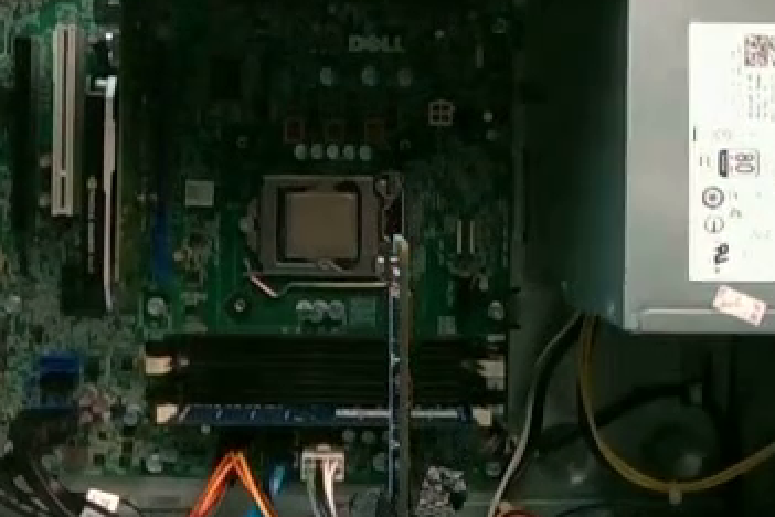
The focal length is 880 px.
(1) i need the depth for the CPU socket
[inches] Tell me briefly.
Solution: 15.6 inches, roughly.
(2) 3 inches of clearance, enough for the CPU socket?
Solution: Yes.
